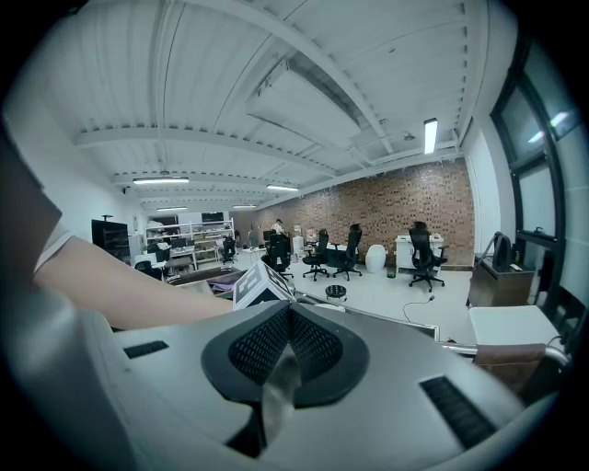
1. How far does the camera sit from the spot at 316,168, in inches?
136.3 inches
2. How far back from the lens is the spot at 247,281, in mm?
203 millimeters
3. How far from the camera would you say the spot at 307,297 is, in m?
0.395 meters
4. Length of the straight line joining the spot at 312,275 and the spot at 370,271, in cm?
146.1 centimeters
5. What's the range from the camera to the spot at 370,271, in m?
3.103 meters
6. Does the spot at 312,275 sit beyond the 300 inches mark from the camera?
No
